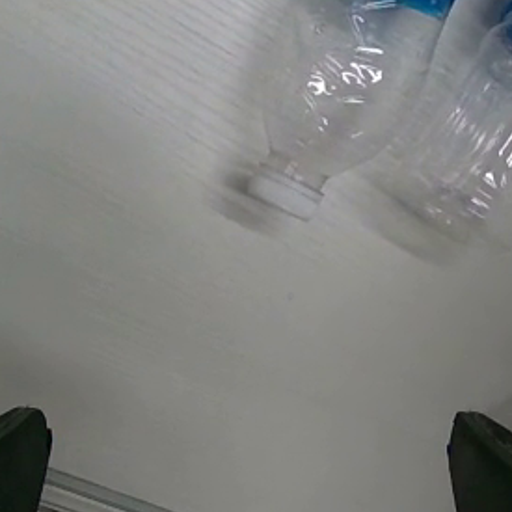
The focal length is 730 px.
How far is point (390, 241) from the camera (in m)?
0.378
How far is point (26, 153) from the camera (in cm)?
32.5
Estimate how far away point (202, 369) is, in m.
0.375
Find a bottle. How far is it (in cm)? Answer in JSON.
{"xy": [362, 30], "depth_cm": 33.2}
